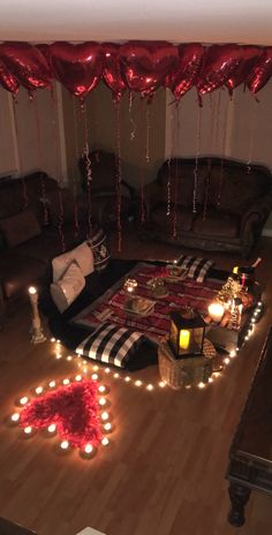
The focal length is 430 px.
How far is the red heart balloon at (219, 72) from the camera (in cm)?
236.1
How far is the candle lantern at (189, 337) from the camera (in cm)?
322.9
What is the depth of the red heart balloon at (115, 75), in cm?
221.9
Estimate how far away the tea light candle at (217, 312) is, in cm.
388.5
